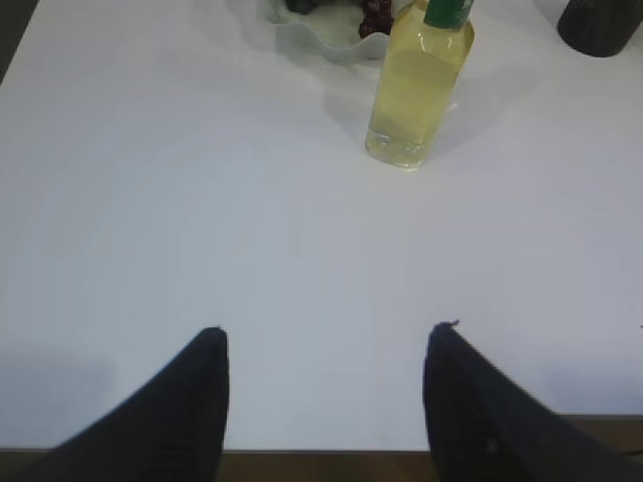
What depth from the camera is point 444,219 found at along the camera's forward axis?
0.448m

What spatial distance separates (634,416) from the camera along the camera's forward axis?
0.378 meters

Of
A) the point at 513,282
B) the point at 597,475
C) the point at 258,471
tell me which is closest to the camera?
the point at 597,475

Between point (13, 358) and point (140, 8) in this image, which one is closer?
point (13, 358)

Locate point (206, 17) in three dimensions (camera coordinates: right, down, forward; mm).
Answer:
(-124, -241, 550)

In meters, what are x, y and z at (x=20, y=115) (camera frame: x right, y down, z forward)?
(-0.271, -0.113, 0.463)

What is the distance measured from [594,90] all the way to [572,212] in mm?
171

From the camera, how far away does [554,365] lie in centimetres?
39.1

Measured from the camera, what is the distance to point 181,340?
0.372m

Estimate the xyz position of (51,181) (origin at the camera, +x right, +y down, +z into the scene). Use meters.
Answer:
(-0.225, -0.050, 0.430)

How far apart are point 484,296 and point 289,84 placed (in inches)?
10.89

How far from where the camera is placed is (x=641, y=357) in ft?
1.318

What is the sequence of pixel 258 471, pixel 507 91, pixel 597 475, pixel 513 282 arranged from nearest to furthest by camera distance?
pixel 597 475 → pixel 258 471 → pixel 513 282 → pixel 507 91

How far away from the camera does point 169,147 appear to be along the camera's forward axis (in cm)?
45.8

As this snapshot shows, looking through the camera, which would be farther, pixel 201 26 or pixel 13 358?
pixel 201 26

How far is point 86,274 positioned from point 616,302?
16.48 inches

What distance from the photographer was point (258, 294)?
0.395 m

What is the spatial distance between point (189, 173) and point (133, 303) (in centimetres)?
12.6

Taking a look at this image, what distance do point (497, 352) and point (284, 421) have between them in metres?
0.166

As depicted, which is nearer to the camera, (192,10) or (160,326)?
(160,326)

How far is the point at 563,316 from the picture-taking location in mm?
413

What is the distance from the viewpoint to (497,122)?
51.3 cm

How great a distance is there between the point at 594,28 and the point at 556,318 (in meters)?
0.344
